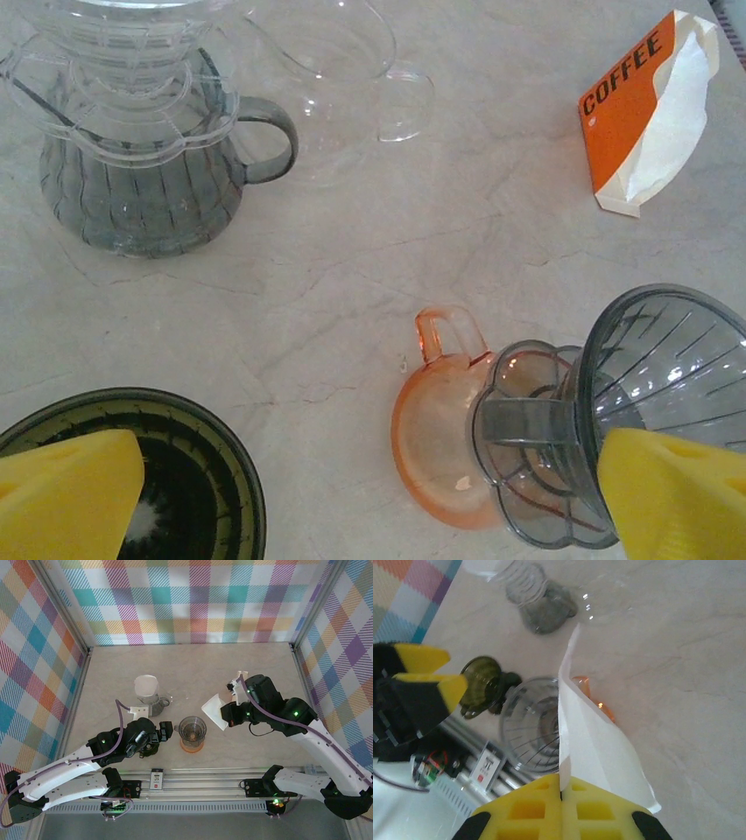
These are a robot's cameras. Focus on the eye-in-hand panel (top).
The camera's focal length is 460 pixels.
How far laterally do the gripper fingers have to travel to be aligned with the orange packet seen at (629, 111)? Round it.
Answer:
Probably 23cm right.
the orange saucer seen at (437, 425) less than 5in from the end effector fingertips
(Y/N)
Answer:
N.
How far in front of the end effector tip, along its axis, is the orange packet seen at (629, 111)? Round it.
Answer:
Roughly 35cm ahead of the tips.
